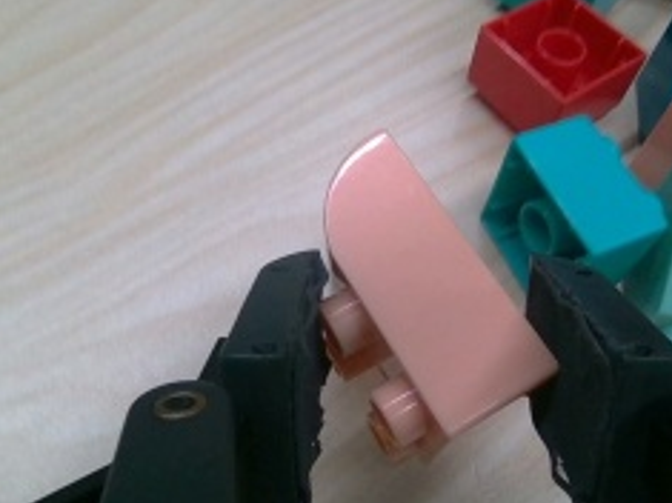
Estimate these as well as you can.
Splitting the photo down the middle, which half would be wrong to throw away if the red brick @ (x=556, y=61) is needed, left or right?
right
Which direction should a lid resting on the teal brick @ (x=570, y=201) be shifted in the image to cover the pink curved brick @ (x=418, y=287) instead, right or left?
left
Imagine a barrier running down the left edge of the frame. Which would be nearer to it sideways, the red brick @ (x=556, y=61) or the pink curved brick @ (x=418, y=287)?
the pink curved brick
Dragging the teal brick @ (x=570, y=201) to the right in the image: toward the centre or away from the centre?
away from the centre
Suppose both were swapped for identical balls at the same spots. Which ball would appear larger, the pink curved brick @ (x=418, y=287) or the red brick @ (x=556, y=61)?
the pink curved brick
